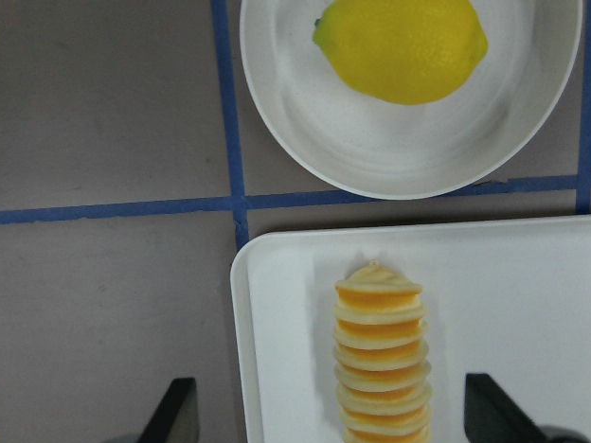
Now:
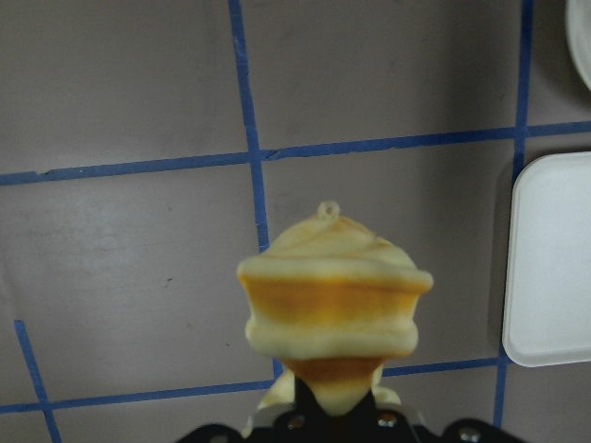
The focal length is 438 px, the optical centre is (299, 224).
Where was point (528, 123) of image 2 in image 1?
[247, 192]
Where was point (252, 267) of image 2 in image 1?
moved
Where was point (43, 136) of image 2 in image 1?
out of view
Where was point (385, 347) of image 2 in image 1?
moved
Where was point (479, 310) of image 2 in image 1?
[225, 416]
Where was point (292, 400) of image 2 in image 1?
on the gripper
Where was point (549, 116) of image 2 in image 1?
[273, 185]
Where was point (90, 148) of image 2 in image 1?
out of view
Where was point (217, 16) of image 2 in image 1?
out of view
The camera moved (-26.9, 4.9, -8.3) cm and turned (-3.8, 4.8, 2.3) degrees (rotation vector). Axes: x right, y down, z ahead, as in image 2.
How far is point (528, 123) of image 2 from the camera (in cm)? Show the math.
In image 1: (247, 192)
Lens distortion: small
With the camera's turn undone = (247, 192) rotated by (3.8, -4.8, -2.3) degrees = (207, 165)
Disparity in x = 207 − 528 = -321 px
Pixels from centre = 207 − 299 = -92 px
Depth = (focal length × move right − pixels from centre × move ahead) / disparity = (438 × (-26.9) − (-92) × (-8.3)) / (-321) = (-11782.2 − 763.6) / (-321) = -12545.8 / (-321) = 39.1 cm
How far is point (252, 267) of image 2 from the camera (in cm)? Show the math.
In image 1: it moved, so can't triangulate
Estimated depth ≈ 11.8 cm
